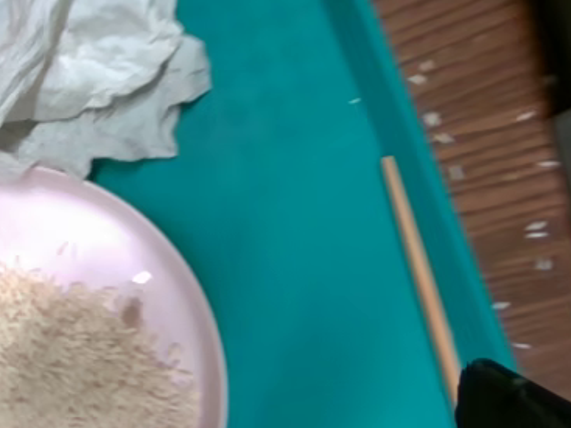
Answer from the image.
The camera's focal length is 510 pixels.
Gripper-frame vertical error to the tissue seen at 59,69 (centimetres)? Round it. Leave out the unit. Count down as positive.
-3
Robot, how far are your fingertips from the teal tray seen at 268,204 (centimetres)? Round it. Leave out the unit.
14
What's the lateral misalignment of the tissue seen at 59,69 relative to the jaws (centimetres)? Round it. Leave out the unit. Use signs: + is left.
6
how far do I still have to push forward to be even with the tissue seen at 59,69
(Unit: centimetres) Round it. Leave out the unit.
13
